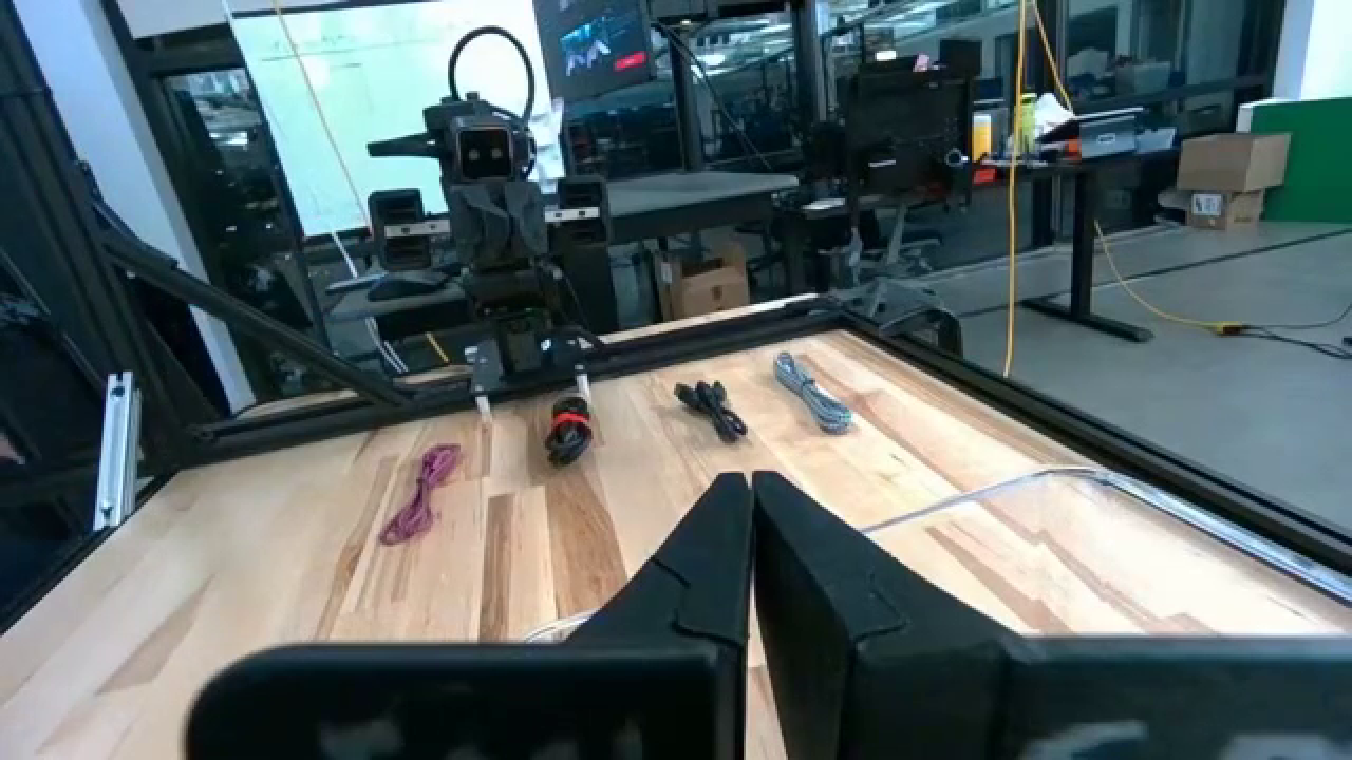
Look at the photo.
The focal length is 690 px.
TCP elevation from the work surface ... 19 centimeters
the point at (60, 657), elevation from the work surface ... 0 centimeters
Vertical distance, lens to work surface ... 25 centimeters
